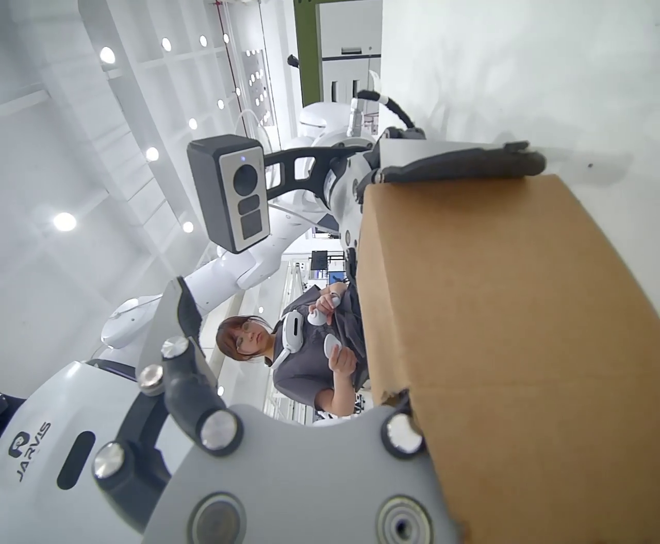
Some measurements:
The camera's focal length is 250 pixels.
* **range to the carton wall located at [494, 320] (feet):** 0.2
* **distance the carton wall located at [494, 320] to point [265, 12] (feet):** 24.6
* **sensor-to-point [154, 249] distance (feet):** 14.9
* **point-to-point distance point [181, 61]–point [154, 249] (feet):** 12.6
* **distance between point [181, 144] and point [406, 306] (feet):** 20.1
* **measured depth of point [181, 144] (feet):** 16.2
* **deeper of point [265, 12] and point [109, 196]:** point [265, 12]
